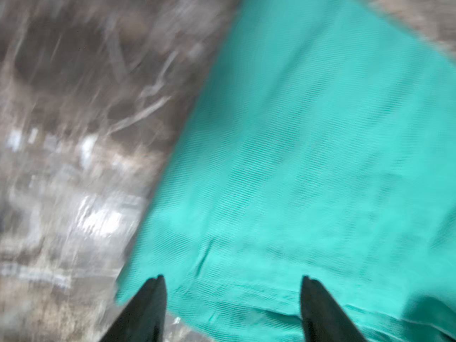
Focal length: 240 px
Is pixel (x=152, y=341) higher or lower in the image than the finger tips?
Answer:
lower
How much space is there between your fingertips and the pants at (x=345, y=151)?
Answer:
around 0.142 metres
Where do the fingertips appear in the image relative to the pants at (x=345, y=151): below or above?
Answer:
below
